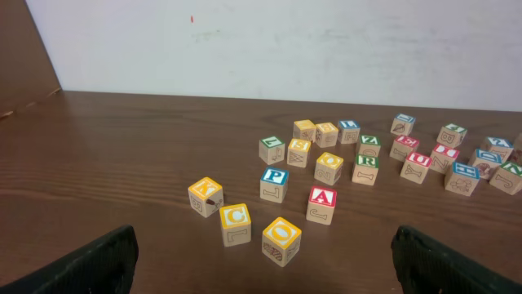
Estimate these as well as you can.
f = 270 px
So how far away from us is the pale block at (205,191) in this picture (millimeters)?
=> 311 mm
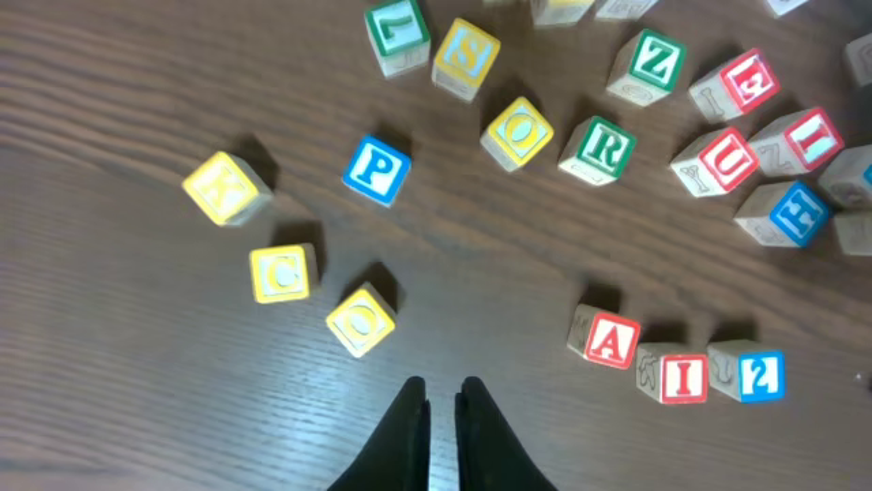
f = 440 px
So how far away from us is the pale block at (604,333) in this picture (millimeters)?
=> 265 mm
